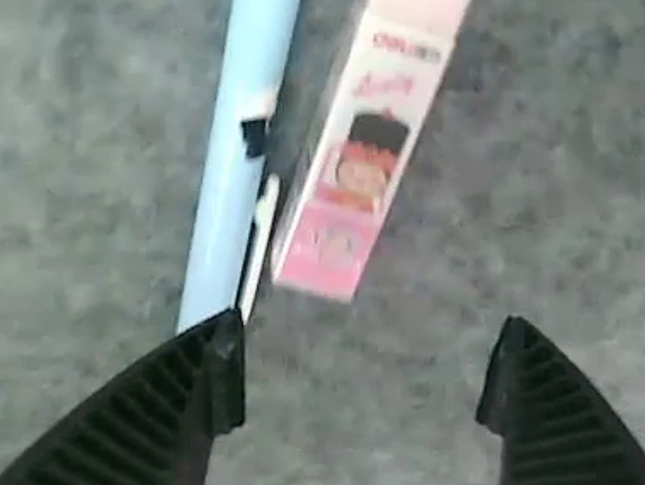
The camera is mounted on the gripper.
Input: Let me know whether the small pink box @ x=365, y=157 is farther from the camera than 20 cm. (yes/no)
Output: no
Input: Let me know whether the spot at pixel x=261, y=385 is farther from the camera than 30 cm. (yes/no)
Output: no
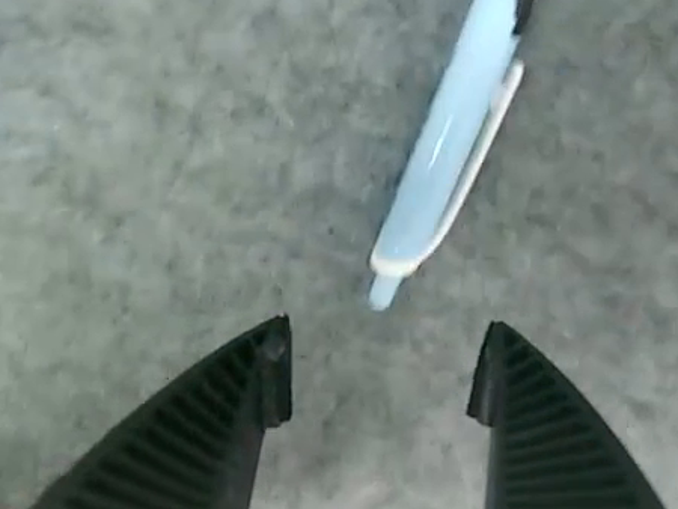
Input: Let me know whether the spot at pixel x=421, y=41 is farther from the camera than 20 cm. (yes/no)
Output: no
Input: Let me know whether the spot at pixel x=410, y=320 is farther from the camera than 10 cm. (yes/no)
Output: yes
